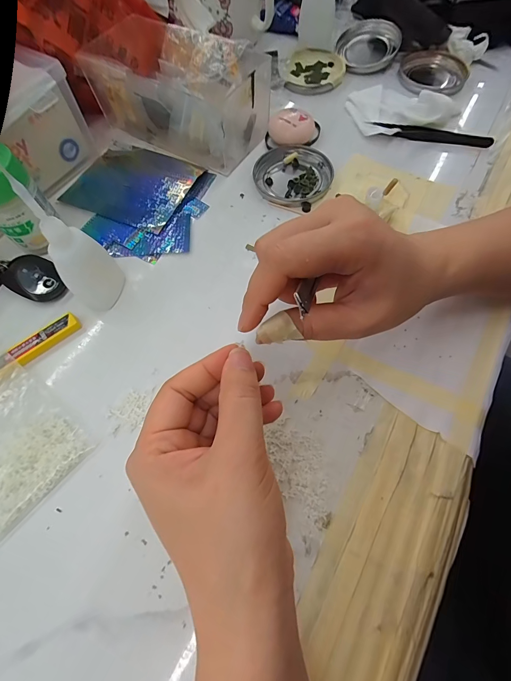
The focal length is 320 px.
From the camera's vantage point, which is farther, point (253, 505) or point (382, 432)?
point (382, 432)

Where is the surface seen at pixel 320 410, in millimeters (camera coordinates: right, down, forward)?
(47, 52, 235)

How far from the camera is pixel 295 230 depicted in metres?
0.157

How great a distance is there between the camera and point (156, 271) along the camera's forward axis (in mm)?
292

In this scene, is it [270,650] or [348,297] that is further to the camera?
[348,297]

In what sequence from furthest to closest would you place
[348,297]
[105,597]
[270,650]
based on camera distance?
1. [105,597]
2. [348,297]
3. [270,650]

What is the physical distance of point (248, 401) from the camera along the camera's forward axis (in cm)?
14.8

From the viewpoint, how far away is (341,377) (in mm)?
245

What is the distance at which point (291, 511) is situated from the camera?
209 millimetres

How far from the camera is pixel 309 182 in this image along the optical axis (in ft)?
1.067

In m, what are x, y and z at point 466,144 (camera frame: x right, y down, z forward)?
(0.224, -0.208, 0.341)

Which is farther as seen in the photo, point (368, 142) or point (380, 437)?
point (368, 142)

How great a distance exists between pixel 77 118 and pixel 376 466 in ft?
1.373

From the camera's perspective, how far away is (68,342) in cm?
26.1

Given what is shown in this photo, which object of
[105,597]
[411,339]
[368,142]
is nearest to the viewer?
[105,597]

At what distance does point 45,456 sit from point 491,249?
32.3 centimetres

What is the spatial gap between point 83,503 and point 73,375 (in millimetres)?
93

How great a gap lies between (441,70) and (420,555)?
529mm

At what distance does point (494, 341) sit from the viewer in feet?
0.825

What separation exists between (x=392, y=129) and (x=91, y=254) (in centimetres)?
33.4

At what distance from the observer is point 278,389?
0.244 metres

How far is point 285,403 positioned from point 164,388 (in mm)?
101

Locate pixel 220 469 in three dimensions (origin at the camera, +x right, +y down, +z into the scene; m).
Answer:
(-0.015, 0.054, 0.133)
